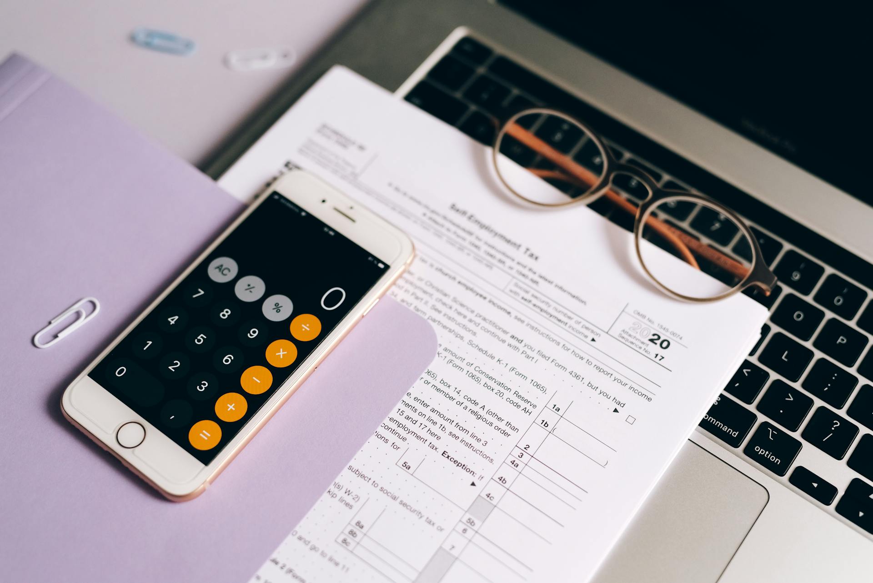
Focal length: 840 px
Question: does the spot at pixel (869, 196) exceed 70 centimeters in distance from the camera
Answer yes or no.
Answer: No.

Question: Is the metal paper clip near (259, 58) in excess of 70 centimeters from the lens? Answer yes or no.
Answer: No.

Question: ok so the keyboard key near (436, 102) and the smartphone near (237, 335), which one is further away from the camera in this shot
Answer: The keyboard key is more distant.

Question: 60 centimeters: is the number key near (840, 297) farther than that from the camera? Answer yes or no.
Answer: No.

Question: How much distance lies between the spot at pixel (869, 196) and the spot at pixel (383, 96), point to point, in cm?
Answer: Approximately 20.1 centimeters.

